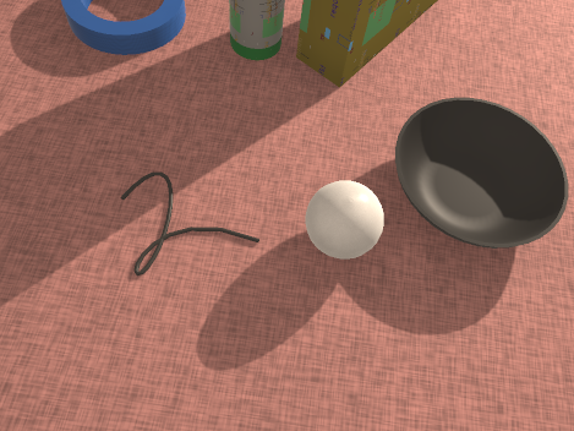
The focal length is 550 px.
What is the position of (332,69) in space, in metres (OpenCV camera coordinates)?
(0.042, -0.135, 0.500)

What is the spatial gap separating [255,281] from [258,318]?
30mm

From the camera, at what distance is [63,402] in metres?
0.365

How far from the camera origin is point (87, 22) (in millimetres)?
494

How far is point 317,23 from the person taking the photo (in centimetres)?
47.3

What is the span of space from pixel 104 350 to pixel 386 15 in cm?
36.3

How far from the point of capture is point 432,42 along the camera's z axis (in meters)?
0.552

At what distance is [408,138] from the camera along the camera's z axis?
1.506 ft

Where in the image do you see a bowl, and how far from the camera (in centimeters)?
(481, 173), 47.2 centimeters

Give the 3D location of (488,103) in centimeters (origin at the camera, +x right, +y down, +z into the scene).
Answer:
(17.9, -9.9, 47.0)

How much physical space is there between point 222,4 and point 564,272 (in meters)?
0.410

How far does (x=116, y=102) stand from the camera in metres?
0.484

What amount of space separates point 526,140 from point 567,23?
0.211m

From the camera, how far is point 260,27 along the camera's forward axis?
1.590 feet

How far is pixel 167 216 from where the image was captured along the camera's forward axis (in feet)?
1.415
